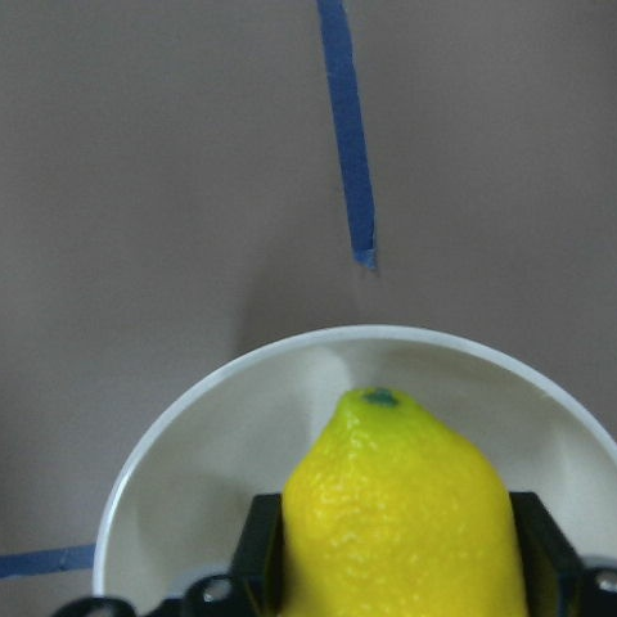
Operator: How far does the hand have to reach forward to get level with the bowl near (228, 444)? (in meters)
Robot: 0.034 meters
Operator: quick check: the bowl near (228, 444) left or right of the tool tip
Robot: left
